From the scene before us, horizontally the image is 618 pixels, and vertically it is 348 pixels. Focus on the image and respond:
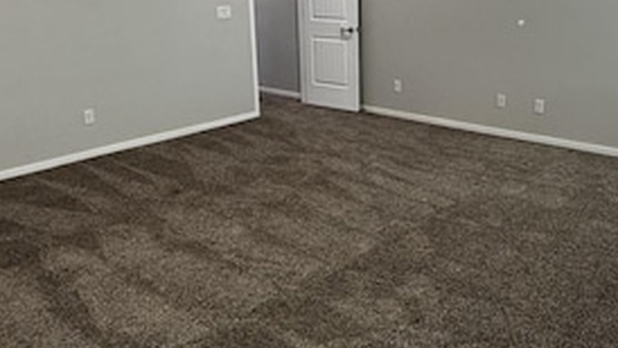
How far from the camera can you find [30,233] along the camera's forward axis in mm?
3694

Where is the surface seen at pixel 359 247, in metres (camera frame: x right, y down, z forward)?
(0.31, 0.41, 3.32)

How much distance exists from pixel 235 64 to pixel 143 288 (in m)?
3.43

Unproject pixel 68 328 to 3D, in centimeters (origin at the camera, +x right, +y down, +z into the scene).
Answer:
(-106, 67, 273)

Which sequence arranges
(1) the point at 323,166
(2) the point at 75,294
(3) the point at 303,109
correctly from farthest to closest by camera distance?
1. (3) the point at 303,109
2. (1) the point at 323,166
3. (2) the point at 75,294

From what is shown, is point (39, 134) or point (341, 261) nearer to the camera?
point (341, 261)

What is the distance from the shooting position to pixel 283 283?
9.83 feet

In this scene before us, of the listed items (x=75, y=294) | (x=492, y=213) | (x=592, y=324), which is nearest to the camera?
(x=592, y=324)

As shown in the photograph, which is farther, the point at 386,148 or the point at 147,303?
the point at 386,148

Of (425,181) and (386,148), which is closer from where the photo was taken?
(425,181)

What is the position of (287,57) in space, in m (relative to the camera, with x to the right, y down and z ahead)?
(-0.25, -1.51, 7.21)

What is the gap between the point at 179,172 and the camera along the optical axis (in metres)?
4.67

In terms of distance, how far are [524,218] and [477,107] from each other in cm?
217

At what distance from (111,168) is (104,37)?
1152 mm

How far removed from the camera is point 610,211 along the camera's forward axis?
361 centimetres

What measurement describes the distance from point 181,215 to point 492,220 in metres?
2.02

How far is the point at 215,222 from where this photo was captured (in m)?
3.73

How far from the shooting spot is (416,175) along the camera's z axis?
4407 mm

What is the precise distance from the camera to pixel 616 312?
8.48 feet

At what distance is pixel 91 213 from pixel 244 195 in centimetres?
101

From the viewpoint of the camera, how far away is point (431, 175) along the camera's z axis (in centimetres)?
440

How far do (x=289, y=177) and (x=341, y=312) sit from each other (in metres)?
1.88

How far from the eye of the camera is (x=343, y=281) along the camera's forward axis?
2.98m
